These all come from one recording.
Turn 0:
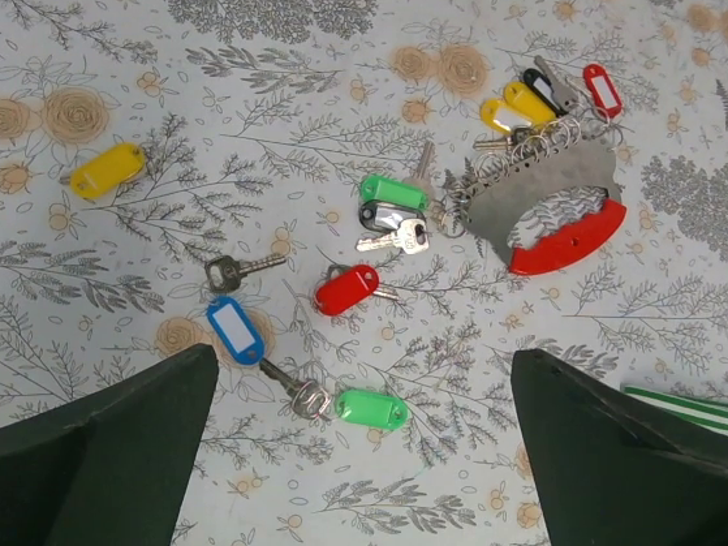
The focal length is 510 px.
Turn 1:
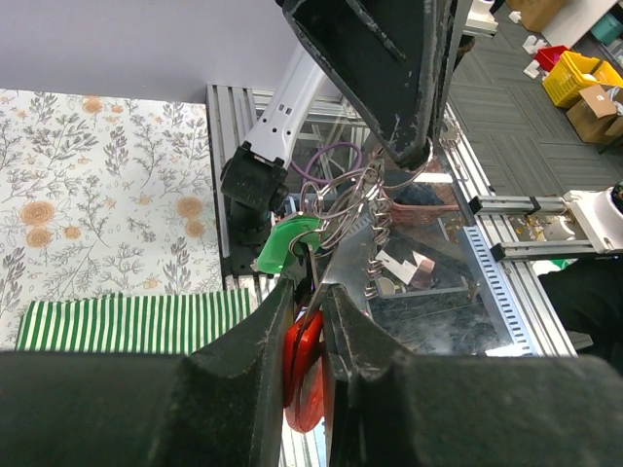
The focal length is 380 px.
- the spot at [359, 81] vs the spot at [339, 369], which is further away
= spot at [359, 81]
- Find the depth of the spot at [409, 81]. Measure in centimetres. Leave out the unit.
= 13.4
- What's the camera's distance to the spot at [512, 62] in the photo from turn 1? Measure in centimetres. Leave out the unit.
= 322.0
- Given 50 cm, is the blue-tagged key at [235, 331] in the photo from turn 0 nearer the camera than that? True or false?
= true
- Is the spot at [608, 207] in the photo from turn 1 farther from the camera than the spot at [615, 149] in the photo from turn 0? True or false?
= true
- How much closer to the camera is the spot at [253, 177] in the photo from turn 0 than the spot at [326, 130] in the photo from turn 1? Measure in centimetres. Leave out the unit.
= 43.7
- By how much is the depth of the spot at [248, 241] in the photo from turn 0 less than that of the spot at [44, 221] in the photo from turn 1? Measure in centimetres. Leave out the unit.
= 17.7
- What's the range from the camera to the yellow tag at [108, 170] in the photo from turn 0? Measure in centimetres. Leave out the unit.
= 32.8
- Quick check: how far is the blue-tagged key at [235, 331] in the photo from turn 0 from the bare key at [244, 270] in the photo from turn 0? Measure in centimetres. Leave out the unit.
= 4.1
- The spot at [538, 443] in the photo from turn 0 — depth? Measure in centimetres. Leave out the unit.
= 12.7
